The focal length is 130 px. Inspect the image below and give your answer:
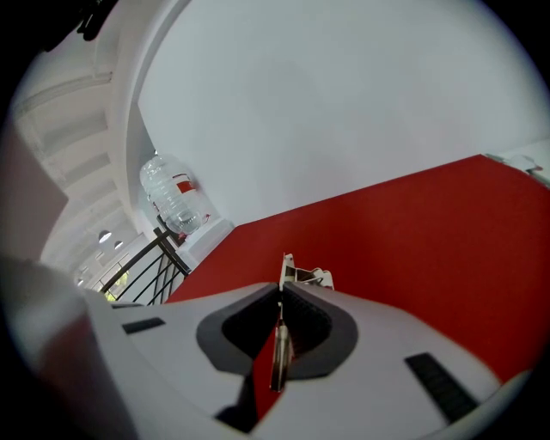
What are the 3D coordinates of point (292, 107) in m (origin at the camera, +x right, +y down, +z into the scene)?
(0.046, -0.345, 0.331)

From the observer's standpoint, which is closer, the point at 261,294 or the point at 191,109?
the point at 261,294

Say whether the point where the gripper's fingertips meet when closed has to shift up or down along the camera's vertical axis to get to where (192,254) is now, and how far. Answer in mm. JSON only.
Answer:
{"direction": "down", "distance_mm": 113}

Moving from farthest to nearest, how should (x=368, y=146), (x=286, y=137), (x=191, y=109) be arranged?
(x=191, y=109) → (x=286, y=137) → (x=368, y=146)

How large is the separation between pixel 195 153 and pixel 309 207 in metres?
0.633

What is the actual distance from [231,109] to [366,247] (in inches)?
23.81

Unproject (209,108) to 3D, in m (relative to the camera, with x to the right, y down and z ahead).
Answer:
(-0.292, -0.468, 0.416)

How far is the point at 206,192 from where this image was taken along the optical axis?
693 mm

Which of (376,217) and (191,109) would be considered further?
(191,109)

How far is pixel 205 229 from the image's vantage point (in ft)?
2.099

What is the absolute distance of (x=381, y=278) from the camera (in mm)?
143

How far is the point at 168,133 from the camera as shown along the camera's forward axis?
57.3 cm

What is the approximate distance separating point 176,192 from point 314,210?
2.117 feet

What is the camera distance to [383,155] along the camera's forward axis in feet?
0.988

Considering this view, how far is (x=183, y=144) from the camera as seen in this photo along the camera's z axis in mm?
573

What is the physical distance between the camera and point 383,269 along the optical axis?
0.493 feet

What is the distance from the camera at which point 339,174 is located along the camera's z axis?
388 mm

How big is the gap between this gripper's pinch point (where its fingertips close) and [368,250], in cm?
18.3

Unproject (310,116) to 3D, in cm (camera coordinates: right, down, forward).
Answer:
(10.0, -30.9, 32.8)

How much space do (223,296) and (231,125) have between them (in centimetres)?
56.7

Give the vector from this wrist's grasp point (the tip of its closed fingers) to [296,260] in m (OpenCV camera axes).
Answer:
(0.048, 0.037, 0.160)

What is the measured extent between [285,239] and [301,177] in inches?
9.03

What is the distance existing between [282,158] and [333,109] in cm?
22.9

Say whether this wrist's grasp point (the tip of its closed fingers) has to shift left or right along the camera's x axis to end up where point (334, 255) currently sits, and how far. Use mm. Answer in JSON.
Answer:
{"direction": "right", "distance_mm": 113}

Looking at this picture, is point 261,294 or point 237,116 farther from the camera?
point 237,116

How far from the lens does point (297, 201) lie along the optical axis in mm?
502

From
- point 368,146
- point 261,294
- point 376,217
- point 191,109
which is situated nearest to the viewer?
point 261,294
